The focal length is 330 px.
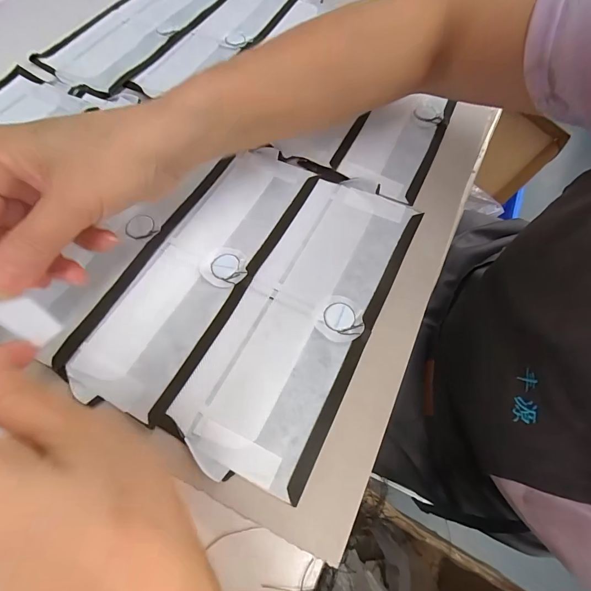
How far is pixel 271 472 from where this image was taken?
0.645 ft

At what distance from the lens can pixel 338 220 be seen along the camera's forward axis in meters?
0.277

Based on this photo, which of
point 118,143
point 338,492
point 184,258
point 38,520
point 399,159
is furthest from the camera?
point 399,159

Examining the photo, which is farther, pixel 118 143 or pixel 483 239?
pixel 483 239

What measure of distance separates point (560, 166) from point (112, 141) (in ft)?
3.872

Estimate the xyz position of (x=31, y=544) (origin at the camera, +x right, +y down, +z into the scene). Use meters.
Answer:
(-0.082, 0.077, 0.104)

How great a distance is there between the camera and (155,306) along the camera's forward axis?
23.9 centimetres

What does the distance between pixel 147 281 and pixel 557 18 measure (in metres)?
0.315

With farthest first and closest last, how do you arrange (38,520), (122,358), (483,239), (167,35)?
(483,239) > (167,35) > (122,358) > (38,520)

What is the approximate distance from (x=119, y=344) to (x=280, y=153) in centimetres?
20.7

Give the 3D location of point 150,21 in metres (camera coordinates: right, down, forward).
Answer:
(-0.162, -0.307, 0.374)

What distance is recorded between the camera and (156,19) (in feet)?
1.229

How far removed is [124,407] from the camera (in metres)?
0.209

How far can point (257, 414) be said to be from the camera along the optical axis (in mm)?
211

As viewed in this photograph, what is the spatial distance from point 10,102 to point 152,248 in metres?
0.232

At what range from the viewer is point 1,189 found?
0.172m

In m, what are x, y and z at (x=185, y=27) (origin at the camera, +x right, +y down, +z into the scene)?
(-0.123, -0.298, 0.373)

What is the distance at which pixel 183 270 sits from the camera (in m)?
0.253

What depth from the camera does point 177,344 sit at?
0.228 m

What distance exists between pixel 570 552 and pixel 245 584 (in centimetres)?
18.7

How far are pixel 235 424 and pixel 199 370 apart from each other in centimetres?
4.2

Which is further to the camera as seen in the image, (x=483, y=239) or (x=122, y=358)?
(x=483, y=239)

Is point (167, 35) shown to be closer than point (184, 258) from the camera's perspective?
No
